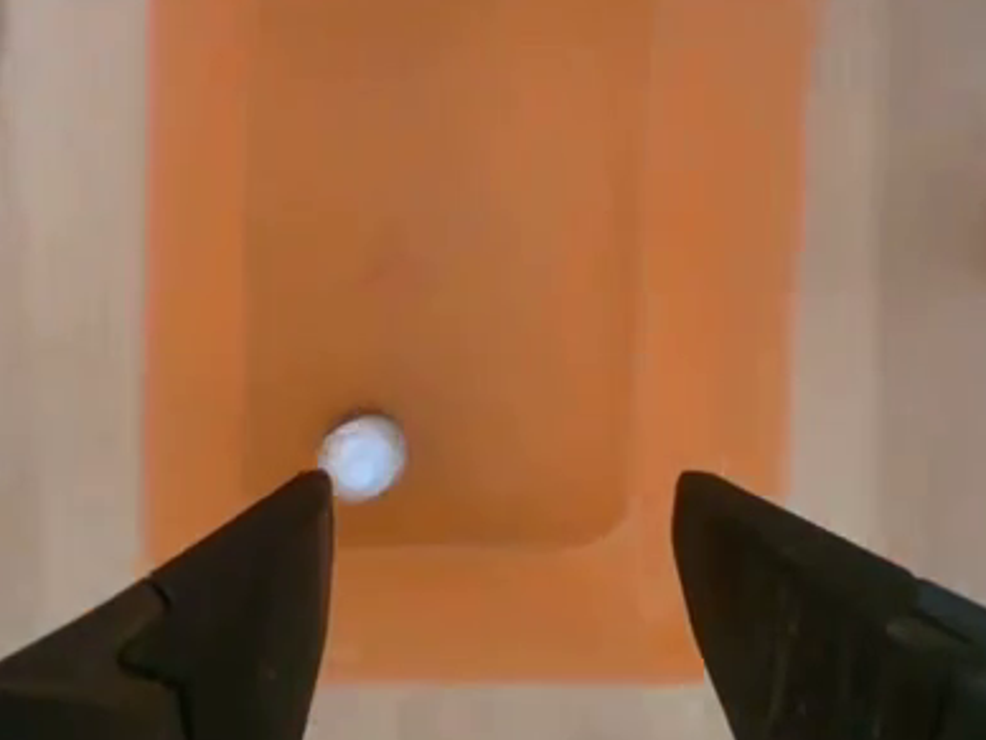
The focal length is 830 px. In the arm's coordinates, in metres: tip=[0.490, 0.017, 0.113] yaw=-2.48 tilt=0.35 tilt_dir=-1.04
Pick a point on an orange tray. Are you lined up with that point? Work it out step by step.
Orange tray: pixel (730, 308)
Where the gripper would land: (459, 447)
Offset right in the image ≈ 0.076 m
Offset up in the image ≈ 0.039 m
Image right, in the arm's axes = (cos(yaw), sin(yaw)) = (cos(-2.48), sin(-2.48)) = (-0.789, -0.614)
Image up, in the arm's axes = (-sin(yaw), cos(yaw)) = (0.614, -0.789)
Move = offset right × image right + offset up × image up = 0.076 × (-0.789, -0.614) + 0.039 × (0.614, -0.789) = (-0.036, -0.077) m
Goal = tip + move = (0.490, 0.017) + (-0.036, -0.077) = (0.454, -0.060) m
Length of the move = √((-0.036)² + (-0.077)²) = 0.085 m
Lined up (within 0.02 m)? 0.085 ≥ 0.02, so no
